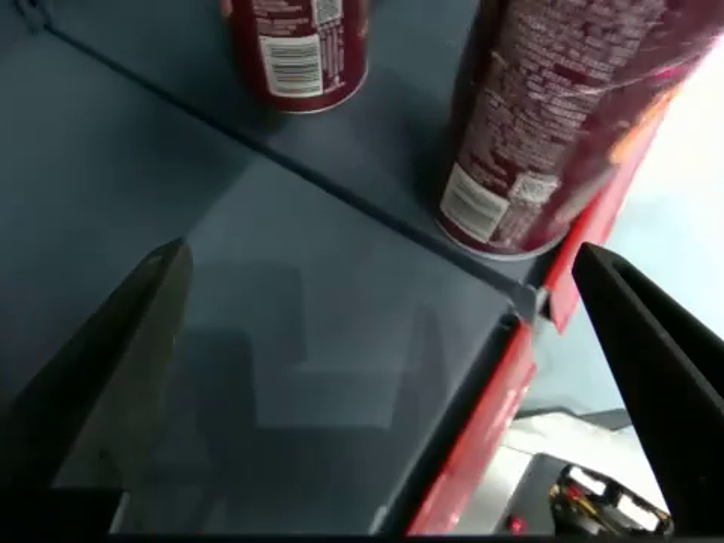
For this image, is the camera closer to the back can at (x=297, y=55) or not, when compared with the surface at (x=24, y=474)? Nope
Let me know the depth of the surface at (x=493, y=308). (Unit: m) That's 0.214 m.
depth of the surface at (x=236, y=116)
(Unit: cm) The camera is 24.9 cm from the surface at (x=236, y=116).
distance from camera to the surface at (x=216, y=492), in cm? It's about 18.1 cm away.
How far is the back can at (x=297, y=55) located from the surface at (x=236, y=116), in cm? Roughly 4.9 cm.
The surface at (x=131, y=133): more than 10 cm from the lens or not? Yep
